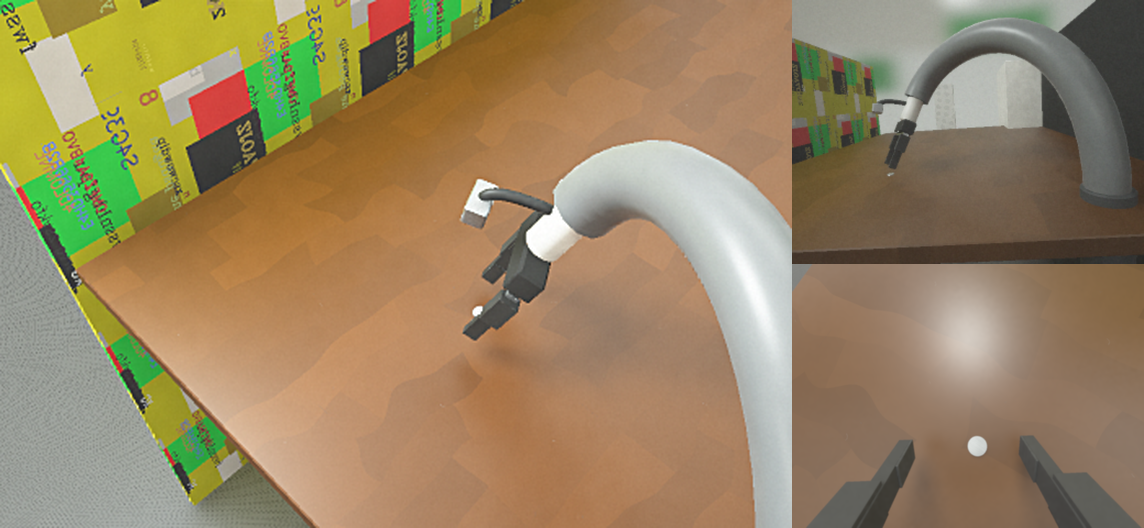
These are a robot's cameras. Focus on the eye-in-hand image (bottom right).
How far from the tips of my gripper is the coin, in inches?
1.0 inches
